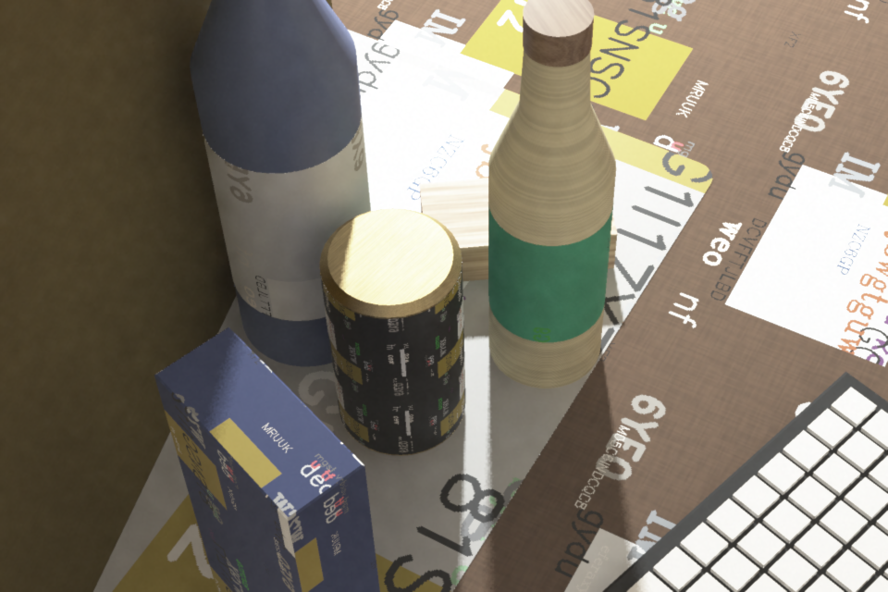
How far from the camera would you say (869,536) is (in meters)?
0.74

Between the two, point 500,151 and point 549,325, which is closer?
point 500,151

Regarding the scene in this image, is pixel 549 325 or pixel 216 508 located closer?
pixel 216 508

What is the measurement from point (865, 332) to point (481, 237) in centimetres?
21.3

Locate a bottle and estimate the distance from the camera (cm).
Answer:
[550, 207], 70.6 cm

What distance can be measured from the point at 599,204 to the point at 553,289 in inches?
2.16

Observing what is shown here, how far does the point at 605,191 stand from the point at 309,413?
0.20m

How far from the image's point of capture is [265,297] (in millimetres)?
788

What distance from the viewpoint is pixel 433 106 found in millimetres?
949

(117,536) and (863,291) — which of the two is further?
(863,291)

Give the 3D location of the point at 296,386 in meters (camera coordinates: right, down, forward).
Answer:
(-0.078, 0.048, 0.820)

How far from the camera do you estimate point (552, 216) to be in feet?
2.33

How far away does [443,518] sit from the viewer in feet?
2.52

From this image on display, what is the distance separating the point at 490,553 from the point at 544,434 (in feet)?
0.24

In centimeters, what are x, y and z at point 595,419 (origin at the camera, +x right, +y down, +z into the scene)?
(7.8, 6.4, 80.3)

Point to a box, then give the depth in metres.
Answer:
(265, 477), 0.575 metres

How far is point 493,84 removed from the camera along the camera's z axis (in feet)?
3.15

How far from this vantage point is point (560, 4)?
657mm

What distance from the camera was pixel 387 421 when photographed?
0.76 m
